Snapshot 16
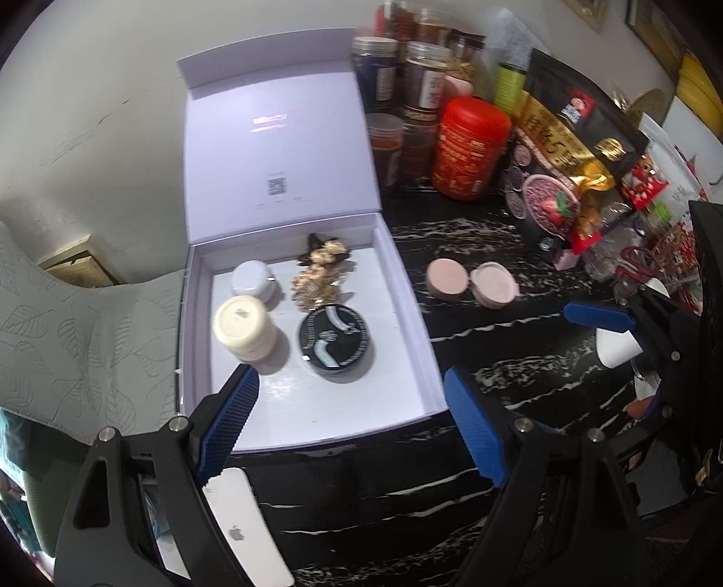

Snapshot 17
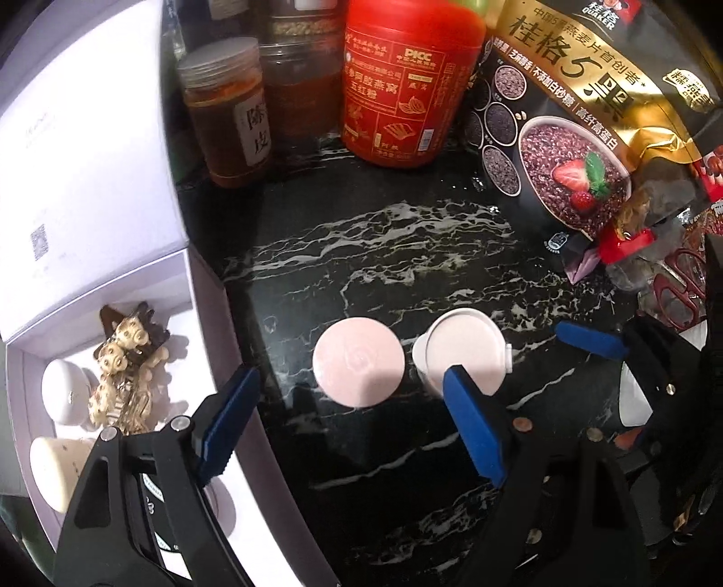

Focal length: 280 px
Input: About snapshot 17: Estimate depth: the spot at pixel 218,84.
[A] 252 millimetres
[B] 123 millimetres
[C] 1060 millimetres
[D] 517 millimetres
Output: [B] 123 millimetres
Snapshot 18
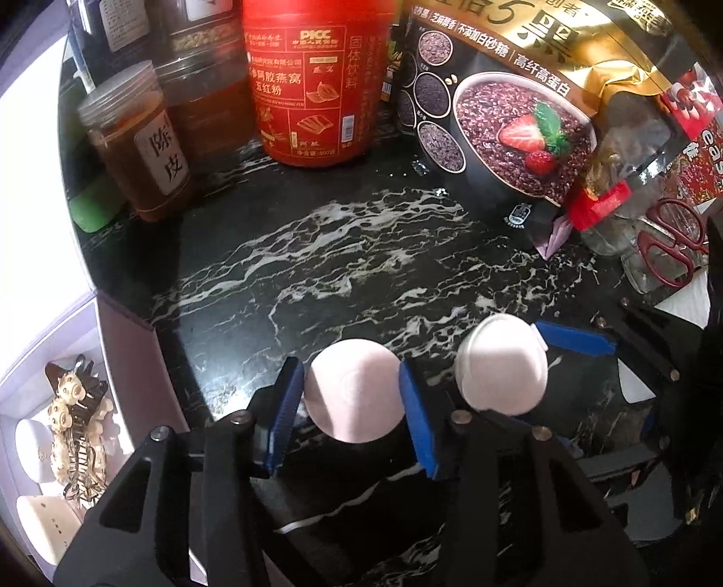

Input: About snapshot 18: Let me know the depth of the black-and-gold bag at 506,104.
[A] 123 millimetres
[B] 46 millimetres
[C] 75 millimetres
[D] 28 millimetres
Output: [A] 123 millimetres
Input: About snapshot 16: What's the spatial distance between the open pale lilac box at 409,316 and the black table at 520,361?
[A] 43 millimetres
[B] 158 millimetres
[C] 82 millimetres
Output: [B] 158 millimetres
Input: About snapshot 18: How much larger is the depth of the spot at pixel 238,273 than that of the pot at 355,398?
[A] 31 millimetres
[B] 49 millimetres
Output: [B] 49 millimetres
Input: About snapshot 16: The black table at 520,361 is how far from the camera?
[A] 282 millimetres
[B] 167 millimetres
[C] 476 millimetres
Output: [A] 282 millimetres
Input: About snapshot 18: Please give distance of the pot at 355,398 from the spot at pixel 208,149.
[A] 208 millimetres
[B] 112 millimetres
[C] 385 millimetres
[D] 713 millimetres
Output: [A] 208 millimetres
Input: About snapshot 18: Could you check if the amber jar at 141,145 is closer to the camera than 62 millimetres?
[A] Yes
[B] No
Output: [B] No
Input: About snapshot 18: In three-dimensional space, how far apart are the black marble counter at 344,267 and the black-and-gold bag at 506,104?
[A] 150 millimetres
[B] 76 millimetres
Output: [A] 150 millimetres
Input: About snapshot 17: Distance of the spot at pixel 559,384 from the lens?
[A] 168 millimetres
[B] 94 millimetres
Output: [A] 168 millimetres
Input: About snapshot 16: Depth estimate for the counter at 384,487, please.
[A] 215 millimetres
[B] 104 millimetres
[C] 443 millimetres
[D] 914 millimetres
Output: [A] 215 millimetres
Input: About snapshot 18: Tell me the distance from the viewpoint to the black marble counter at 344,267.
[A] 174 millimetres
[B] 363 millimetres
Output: [A] 174 millimetres
